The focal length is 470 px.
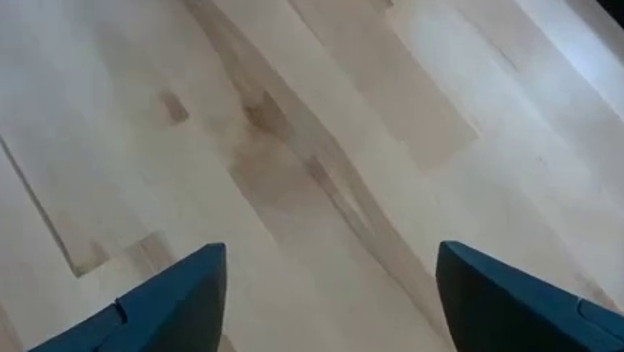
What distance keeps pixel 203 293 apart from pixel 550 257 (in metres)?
0.228

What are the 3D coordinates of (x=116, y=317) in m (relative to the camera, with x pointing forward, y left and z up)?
(0.068, 0.029, -0.021)

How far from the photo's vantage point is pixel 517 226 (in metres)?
0.258

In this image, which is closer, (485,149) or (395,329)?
(395,329)

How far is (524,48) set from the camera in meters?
0.300

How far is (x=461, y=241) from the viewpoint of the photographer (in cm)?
25.0

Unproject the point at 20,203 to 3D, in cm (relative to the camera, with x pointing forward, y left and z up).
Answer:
(22.3, 14.1, -1.3)

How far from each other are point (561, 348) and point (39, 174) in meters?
0.236

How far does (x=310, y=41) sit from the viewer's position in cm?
27.9

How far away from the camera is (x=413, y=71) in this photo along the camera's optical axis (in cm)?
28.2

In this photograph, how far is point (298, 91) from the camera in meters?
0.266

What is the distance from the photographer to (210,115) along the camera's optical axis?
25.4 centimetres

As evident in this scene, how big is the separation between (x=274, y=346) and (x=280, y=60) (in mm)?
155

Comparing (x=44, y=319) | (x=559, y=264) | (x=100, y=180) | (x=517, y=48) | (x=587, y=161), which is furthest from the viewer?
(x=517, y=48)

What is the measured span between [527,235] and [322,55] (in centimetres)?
15.2

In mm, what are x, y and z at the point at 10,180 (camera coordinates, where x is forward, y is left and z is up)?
(226, 148, -2)

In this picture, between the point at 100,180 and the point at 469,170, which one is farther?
the point at 469,170

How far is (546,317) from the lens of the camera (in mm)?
71

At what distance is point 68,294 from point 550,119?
0.279 meters

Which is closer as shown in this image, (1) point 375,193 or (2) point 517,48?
(1) point 375,193

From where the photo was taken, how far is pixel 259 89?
263mm

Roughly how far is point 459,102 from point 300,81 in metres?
0.094

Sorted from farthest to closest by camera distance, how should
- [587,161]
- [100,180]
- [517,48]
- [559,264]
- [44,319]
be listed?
1. [517,48]
2. [587,161]
3. [559,264]
4. [100,180]
5. [44,319]
